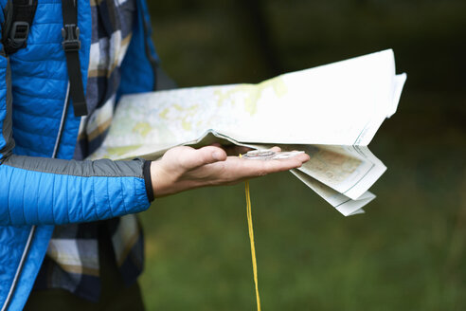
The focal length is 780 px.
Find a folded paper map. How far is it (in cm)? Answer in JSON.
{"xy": [275, 120], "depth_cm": 100.4}
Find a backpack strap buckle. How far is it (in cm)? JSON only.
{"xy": [18, 34], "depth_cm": 85.7}
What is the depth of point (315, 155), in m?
0.989
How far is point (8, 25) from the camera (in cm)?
84.7
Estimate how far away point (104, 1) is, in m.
0.966
